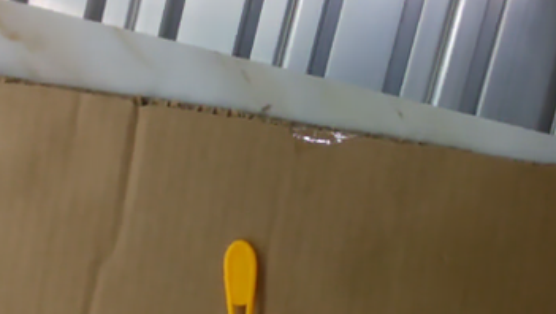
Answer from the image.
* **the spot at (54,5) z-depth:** 37.6 centimeters
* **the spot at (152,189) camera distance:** 36.5 centimeters
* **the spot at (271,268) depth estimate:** 36.3 centimeters
